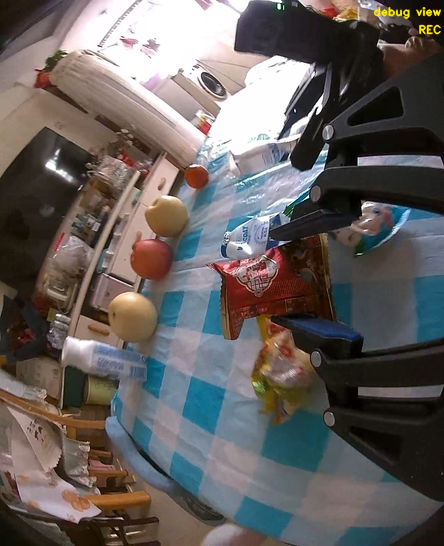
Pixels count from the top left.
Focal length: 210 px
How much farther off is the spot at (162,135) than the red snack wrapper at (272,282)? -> 133.9 centimeters
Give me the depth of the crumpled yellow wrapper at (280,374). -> 13.1 centimeters
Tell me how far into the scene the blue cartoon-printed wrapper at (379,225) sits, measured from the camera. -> 13.3 centimeters
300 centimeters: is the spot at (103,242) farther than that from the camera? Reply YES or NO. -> NO
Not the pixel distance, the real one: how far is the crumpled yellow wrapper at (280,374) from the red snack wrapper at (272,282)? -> 7.1 centimeters
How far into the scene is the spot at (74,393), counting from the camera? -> 91.6 centimeters
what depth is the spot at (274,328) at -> 16.8 centimeters
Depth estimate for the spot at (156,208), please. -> 35.4 centimeters
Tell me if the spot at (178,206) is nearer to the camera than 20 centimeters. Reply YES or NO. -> NO
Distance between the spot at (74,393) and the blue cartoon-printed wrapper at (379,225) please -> 153.4 centimeters
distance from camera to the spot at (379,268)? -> 14.1 centimeters
